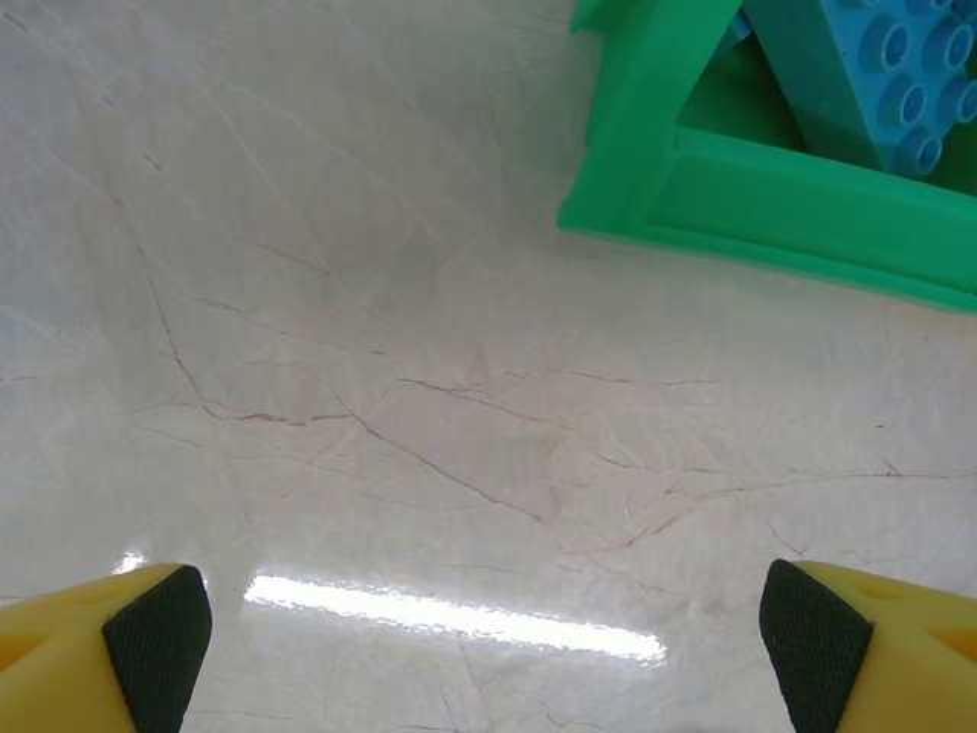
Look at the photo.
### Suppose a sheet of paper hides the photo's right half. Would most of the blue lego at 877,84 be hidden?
Yes

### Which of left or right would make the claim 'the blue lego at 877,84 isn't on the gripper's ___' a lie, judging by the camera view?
Right

